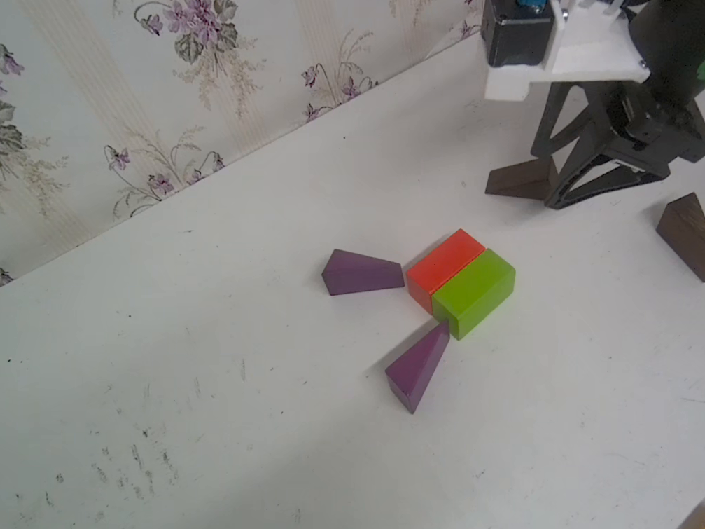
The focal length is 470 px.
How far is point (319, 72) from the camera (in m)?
0.530
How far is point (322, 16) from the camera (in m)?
0.498
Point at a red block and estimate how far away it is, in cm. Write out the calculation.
Location: (460, 249)
Edge pixels: (414, 299), (467, 234)
Size in the image = sqrt((467 - 414)**2 + (299 - 234)**2) = 84 px
Physical size ~ 6.4 cm
Depth = focal length * physical size / size in the image = 470 * 6.4 / 84 = 35.8 cm
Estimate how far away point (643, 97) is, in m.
0.257
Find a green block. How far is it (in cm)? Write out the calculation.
Location: (479, 286)
Edge pixels: (444, 319), (506, 262)
Size in the image = sqrt((506 - 444)**2 + (319 - 262)**2) = 84 px
Physical size ~ 6.4 cm
Depth = focal length * physical size / size in the image = 470 * 6.4 / 84 = 35.8 cm
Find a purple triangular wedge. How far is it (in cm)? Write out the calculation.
Location: (353, 272)
Edge pixels: (322, 273), (399, 264)
Size in the image = sqrt((399 - 322)**2 + (273 - 264)**2) = 78 px
Physical size ~ 6.1 cm
Depth = focal length * physical size / size in the image = 470 * 6.1 / 78 = 36.8 cm
